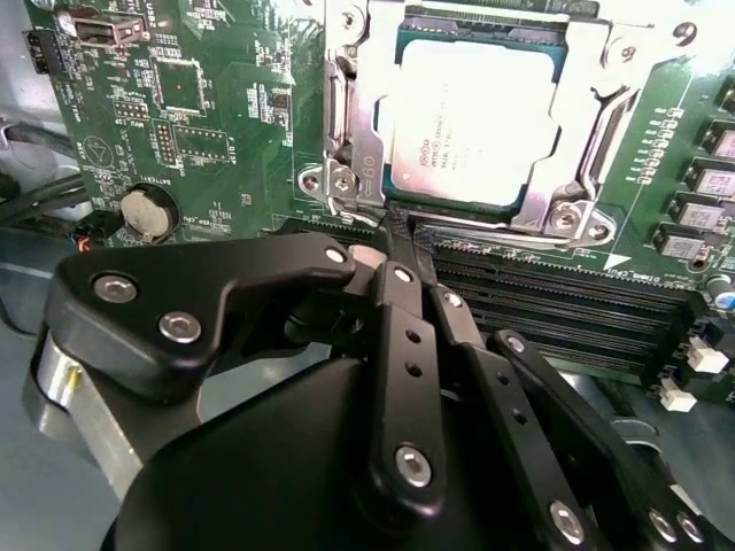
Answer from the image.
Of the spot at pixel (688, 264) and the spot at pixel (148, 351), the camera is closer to the spot at pixel (148, 351).
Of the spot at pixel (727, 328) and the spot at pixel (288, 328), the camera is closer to the spot at pixel (288, 328).
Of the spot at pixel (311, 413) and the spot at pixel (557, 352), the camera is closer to the spot at pixel (311, 413).
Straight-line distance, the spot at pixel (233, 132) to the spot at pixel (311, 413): 4 inches.
